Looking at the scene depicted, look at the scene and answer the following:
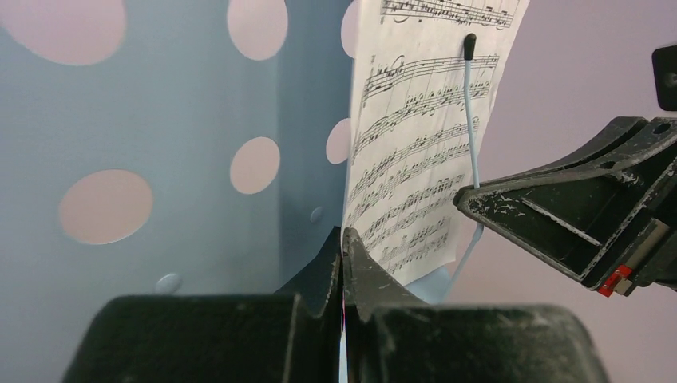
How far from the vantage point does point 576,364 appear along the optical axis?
0.100ft

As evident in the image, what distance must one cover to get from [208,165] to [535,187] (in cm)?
18.0

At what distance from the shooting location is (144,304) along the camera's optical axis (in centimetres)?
3.4

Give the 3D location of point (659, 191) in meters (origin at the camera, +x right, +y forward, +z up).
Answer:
(0.168, 0.181, 0.000)

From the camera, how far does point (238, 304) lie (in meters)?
0.034

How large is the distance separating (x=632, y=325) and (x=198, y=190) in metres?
0.789

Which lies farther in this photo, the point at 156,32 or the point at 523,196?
the point at 523,196

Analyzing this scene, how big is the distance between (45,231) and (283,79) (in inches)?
2.79

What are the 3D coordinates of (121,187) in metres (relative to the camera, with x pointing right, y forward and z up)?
(-0.054, 0.083, 0.001)

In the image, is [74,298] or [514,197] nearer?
[74,298]

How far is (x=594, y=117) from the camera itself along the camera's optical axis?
0.539 meters

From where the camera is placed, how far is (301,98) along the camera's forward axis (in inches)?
4.52

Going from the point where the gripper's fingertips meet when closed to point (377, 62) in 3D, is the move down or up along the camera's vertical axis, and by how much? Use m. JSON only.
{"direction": "up", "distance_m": 0.068}

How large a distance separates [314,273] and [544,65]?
0.631 metres

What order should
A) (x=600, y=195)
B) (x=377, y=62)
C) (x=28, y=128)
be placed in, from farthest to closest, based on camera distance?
(x=600, y=195)
(x=377, y=62)
(x=28, y=128)

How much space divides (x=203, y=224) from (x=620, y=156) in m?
0.217

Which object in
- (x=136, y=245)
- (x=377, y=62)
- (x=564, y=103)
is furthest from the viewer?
(x=564, y=103)

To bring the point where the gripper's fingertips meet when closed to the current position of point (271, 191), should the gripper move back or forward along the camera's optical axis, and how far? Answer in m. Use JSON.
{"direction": "back", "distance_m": 0.028}

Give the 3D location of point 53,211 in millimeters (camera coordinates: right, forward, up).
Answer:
(-63, 74, -4)

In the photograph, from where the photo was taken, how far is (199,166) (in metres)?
0.096

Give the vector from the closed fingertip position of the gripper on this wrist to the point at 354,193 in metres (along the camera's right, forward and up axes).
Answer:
(0.004, 0.006, 0.018)

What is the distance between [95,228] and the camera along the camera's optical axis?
0.268ft

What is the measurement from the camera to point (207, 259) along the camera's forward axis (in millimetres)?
111

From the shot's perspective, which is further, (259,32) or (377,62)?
(377,62)

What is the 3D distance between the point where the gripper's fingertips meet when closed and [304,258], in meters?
0.021

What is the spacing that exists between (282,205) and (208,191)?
3.2 cm

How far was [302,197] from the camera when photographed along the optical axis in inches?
5.32
